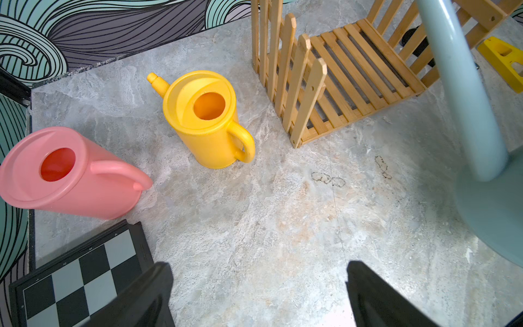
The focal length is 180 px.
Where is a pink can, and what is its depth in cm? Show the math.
Pixel: (70, 175)
Endpoints: (71, 214), (81, 135)
Span in the image = √((81 − 71)² + (214 − 135)²) = 80 px
Real span ≈ 9.5 cm
Depth = focal length × real span ÷ span in the image = 180 × 9.5 ÷ 80 = 21.4 cm
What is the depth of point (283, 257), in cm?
28.2
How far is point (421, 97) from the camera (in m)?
0.378
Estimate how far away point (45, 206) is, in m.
0.200
